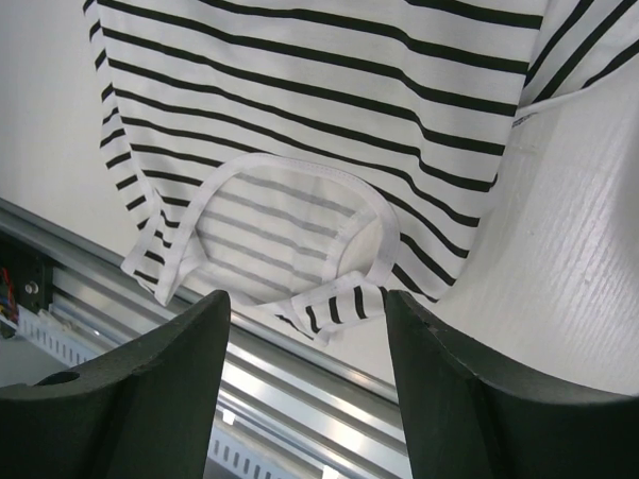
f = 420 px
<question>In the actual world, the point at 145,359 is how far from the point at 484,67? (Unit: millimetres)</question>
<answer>183</answer>
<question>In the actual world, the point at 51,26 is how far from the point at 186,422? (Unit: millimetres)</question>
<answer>393</answer>
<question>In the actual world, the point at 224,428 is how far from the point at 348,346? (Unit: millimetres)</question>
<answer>152</answer>
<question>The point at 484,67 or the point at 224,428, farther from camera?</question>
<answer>point at 224,428</answer>
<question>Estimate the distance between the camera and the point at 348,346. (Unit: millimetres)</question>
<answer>298</answer>
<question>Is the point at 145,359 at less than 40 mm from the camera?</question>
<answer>no</answer>
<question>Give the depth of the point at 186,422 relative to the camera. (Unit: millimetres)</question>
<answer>97</answer>
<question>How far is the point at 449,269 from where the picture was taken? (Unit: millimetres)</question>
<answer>229</answer>
